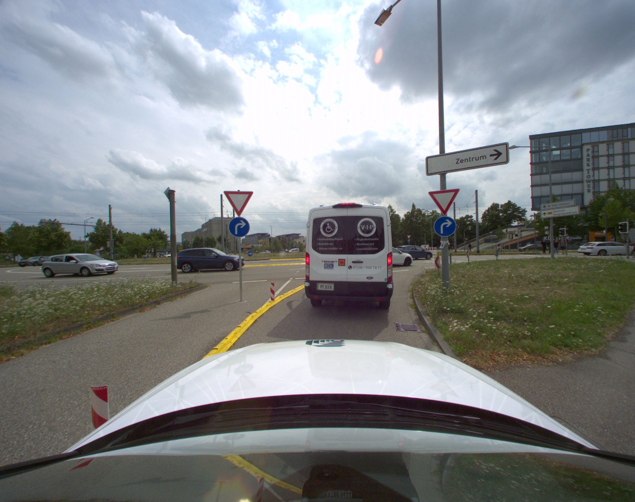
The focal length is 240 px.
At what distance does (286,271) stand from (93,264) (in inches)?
494

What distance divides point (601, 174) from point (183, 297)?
296 feet

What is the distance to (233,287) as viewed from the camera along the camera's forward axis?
9596 millimetres

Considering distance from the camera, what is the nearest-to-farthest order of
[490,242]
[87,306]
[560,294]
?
[87,306]
[560,294]
[490,242]

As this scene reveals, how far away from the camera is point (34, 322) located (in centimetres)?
415

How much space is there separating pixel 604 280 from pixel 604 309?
4905mm

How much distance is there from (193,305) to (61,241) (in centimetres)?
6691

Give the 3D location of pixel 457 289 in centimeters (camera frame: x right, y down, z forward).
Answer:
(413, 121, 723)

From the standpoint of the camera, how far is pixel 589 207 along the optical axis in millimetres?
50131

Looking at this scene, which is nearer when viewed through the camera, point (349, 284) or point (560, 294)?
point (349, 284)

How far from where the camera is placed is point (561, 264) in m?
15.0

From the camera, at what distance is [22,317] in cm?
479

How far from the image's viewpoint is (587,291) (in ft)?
20.9

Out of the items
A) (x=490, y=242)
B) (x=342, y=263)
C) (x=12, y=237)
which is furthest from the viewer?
(x=490, y=242)

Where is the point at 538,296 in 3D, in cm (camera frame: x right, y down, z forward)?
(559, 120, 613)

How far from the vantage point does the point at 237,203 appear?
6.98 meters

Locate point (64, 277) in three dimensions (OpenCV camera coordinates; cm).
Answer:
(-1646, 175, 1520)

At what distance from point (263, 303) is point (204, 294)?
9.26ft

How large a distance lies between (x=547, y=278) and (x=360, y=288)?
7.80 metres

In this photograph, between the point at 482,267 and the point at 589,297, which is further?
the point at 482,267

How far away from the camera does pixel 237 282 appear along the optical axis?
35.7 ft

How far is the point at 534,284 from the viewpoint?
7555 millimetres
